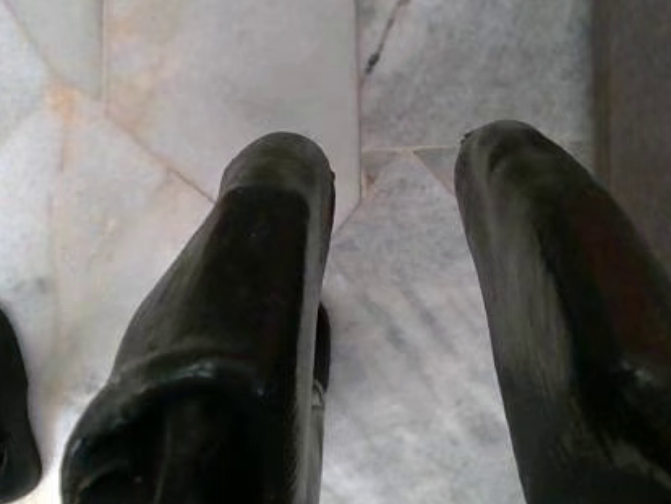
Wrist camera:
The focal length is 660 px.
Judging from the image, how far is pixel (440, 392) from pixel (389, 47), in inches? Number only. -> 14.0
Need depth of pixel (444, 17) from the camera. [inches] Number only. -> 26.0
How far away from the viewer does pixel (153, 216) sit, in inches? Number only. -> 26.4
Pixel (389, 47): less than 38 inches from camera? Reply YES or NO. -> YES
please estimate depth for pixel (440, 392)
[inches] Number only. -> 26.5
